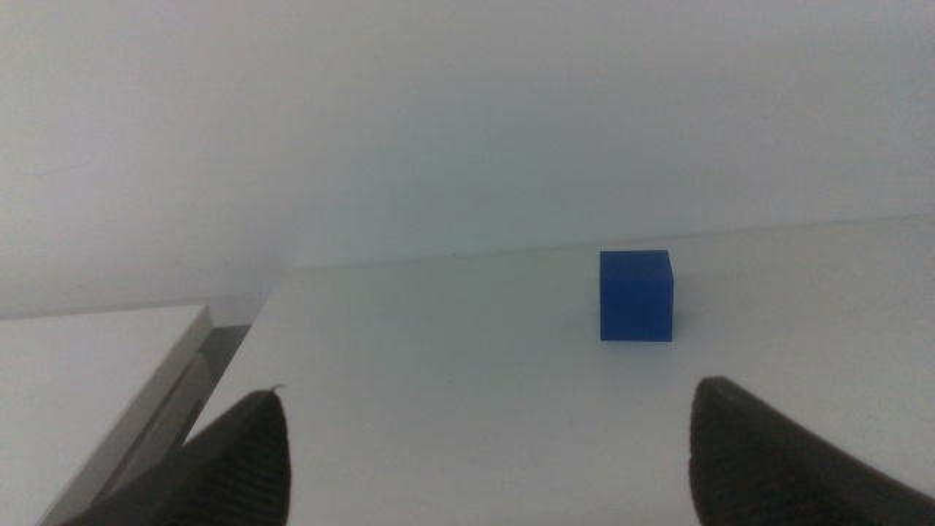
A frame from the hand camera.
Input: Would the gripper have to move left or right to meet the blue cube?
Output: right
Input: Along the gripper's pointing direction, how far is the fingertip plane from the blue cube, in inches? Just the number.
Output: 12.9
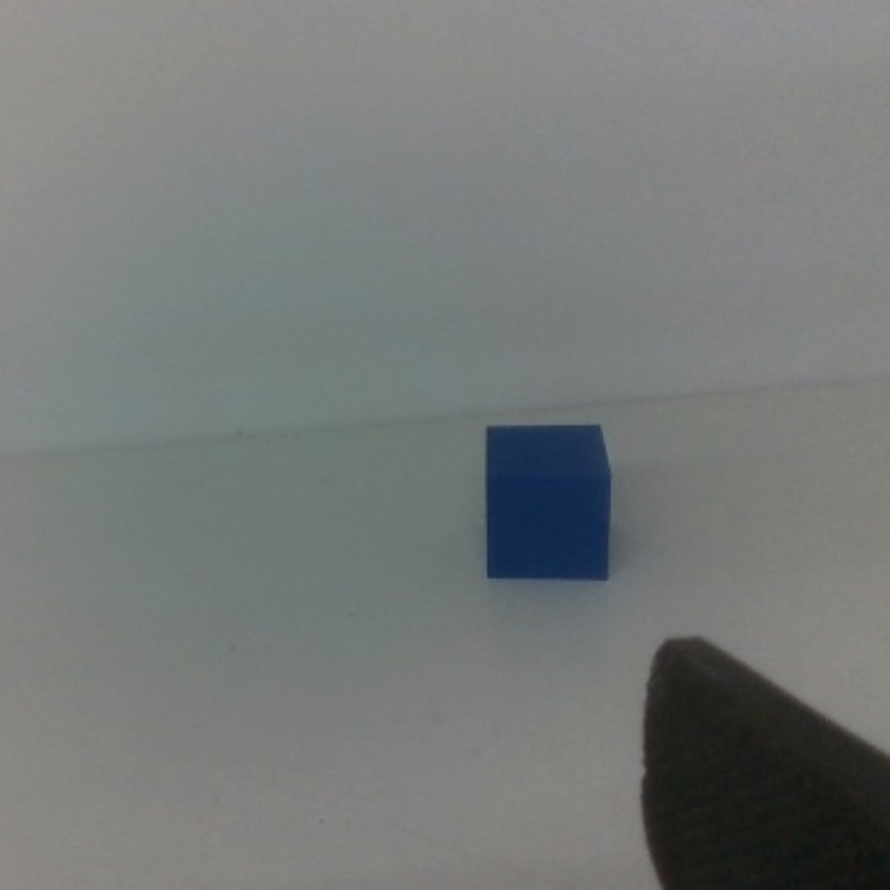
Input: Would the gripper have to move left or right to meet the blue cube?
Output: right
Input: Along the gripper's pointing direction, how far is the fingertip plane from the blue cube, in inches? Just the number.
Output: 12.9
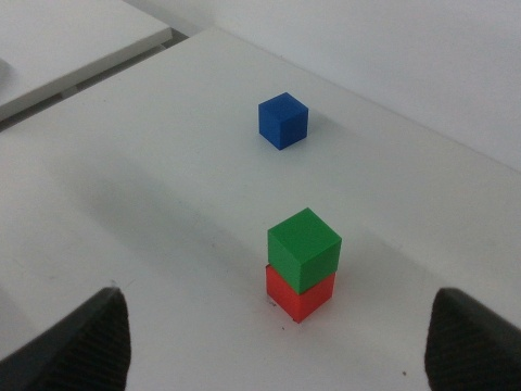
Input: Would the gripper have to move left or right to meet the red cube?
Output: right
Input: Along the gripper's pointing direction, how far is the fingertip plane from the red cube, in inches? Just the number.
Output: 12.4
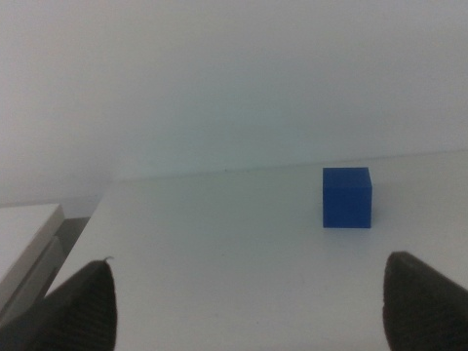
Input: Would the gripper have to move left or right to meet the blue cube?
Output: right
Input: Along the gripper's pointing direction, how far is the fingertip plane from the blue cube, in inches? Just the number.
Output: 12.9
